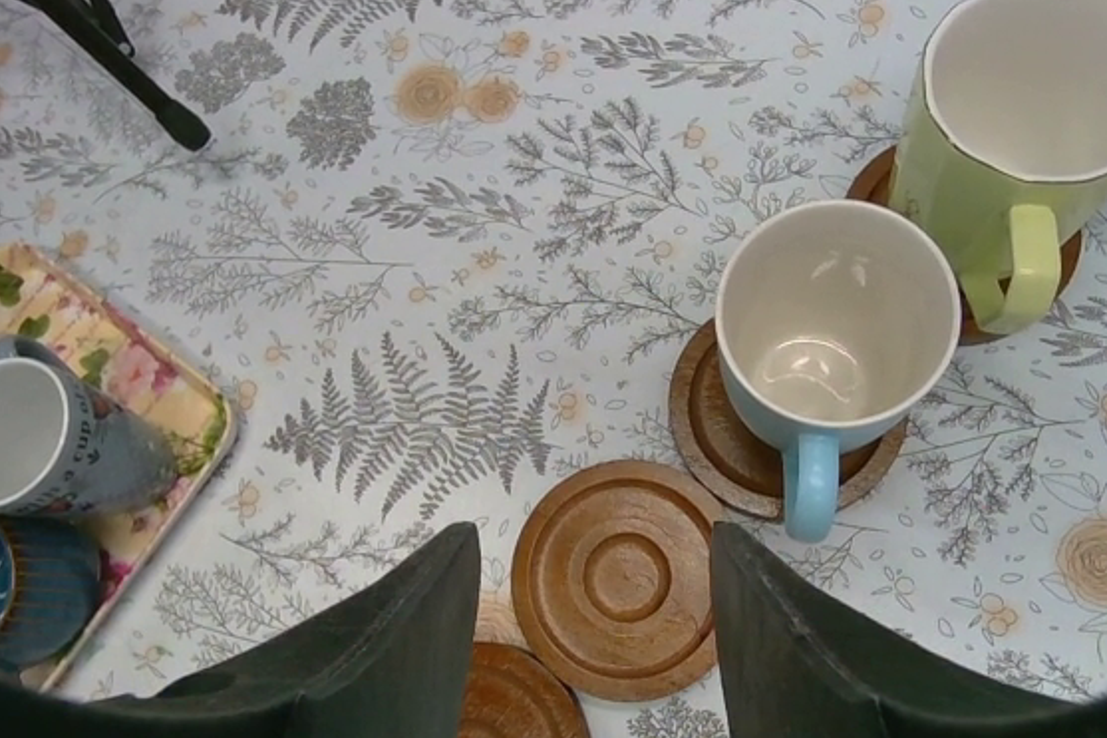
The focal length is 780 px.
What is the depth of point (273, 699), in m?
0.07
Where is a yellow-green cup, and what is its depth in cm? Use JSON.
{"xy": [1030, 104], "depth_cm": 29.3}
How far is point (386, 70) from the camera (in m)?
0.47
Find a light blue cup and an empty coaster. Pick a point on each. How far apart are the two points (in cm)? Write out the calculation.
Light blue cup: at (829, 329), depth ≈ 35.3 cm
Empty coaster: at (619, 579), depth ≈ 36.3 cm
Difference in the image plane ≈ 14.9 cm
Depth difference = 36.3 - 35.3 = 1.0 cm
Distance = √(difference in the image plane² + depth difference²) = √(14.9² + 1.0²) = 14.9 cm
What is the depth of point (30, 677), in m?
0.40
